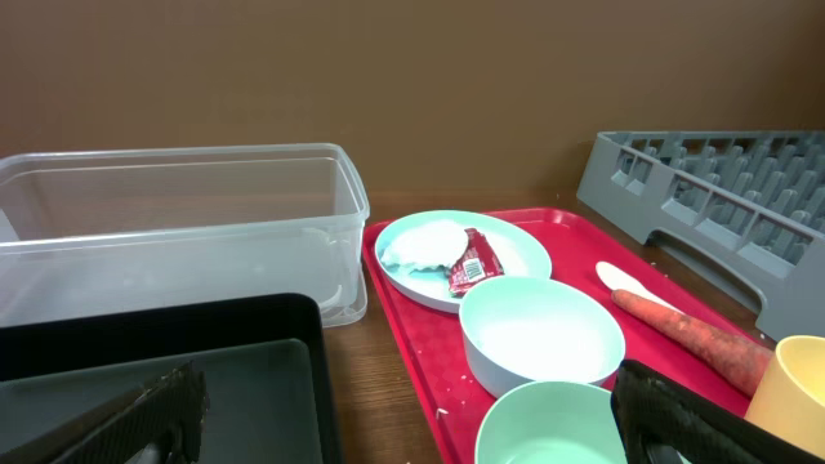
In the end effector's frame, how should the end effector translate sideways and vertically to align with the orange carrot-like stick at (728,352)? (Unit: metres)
right by 0.245 m; down by 0.151 m
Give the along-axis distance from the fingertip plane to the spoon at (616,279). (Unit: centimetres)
29.6 cm
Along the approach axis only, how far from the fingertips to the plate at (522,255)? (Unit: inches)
13.1 in
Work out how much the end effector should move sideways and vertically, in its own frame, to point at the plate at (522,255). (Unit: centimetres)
right by 12.0 cm; down by 15.3 cm
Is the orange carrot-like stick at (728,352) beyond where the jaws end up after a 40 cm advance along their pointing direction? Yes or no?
no
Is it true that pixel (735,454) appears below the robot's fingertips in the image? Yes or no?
yes
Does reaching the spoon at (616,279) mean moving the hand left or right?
right
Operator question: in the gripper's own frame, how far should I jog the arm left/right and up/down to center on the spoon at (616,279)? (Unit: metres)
right by 0.211 m; down by 0.160 m
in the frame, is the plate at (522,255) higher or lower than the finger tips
higher
